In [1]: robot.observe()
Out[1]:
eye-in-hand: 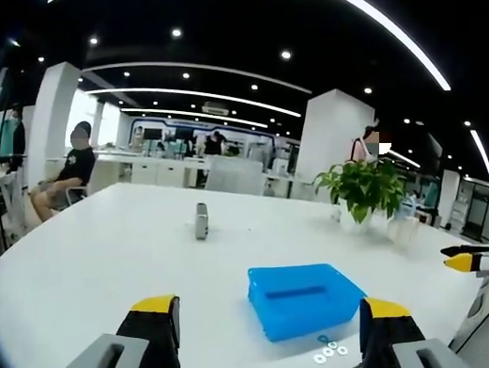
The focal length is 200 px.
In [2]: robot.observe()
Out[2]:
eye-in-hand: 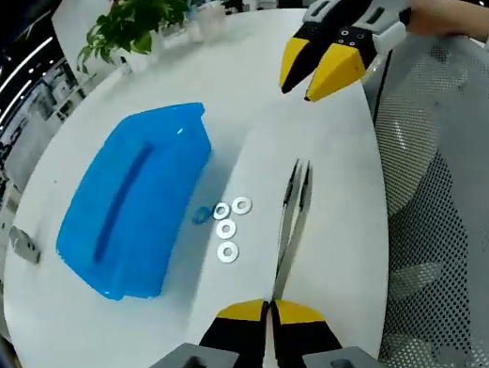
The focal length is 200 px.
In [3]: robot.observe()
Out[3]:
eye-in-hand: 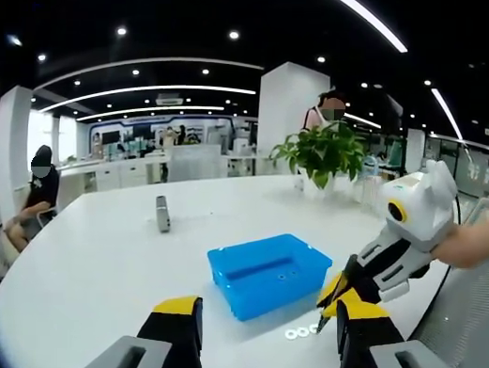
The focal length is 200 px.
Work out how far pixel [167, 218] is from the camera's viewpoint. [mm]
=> 478 millimeters.
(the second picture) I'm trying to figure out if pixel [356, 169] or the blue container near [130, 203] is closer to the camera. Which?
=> Pixel [356, 169].
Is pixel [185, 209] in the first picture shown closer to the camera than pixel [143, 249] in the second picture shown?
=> Nope.
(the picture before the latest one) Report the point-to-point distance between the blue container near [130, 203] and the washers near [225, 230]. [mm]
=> 116 millimeters.
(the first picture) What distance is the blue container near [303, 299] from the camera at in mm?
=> 296 millimeters.
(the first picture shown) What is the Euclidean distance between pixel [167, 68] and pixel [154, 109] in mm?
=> 2314 millimeters.
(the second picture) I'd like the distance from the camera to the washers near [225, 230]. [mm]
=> 151 millimeters.
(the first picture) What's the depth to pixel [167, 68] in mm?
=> 3461 millimeters.
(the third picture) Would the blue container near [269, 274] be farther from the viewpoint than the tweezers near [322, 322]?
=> Yep.
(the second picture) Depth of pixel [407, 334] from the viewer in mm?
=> 73 millimeters.
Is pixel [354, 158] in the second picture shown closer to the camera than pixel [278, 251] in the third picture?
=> Yep.
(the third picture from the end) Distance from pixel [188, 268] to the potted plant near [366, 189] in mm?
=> 607 millimeters.
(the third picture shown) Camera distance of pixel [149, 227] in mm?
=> 509 millimeters.
